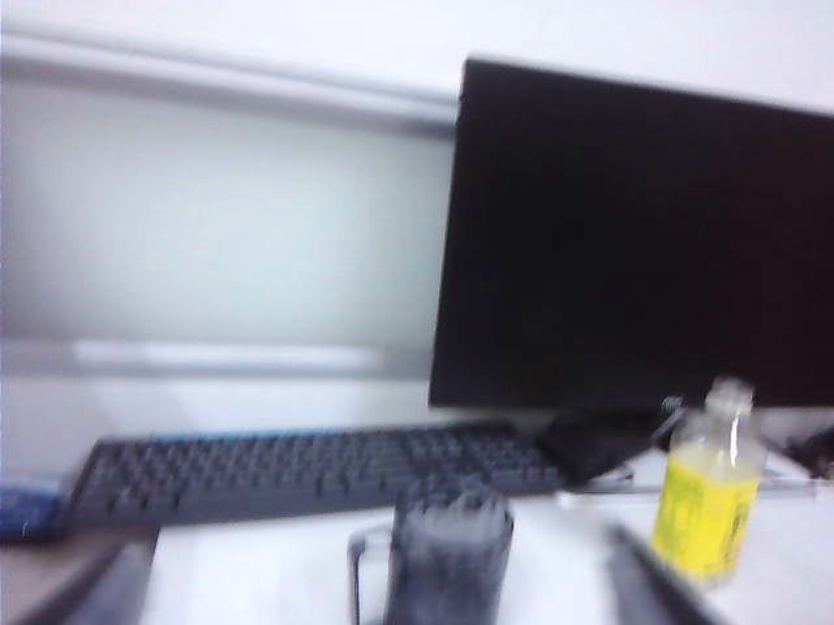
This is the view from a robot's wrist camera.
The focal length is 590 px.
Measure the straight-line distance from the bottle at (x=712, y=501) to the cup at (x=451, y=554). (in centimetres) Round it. approx. 23 cm
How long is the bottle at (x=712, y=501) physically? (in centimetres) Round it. approx. 16 cm
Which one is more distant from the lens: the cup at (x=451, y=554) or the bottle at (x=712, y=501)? the bottle
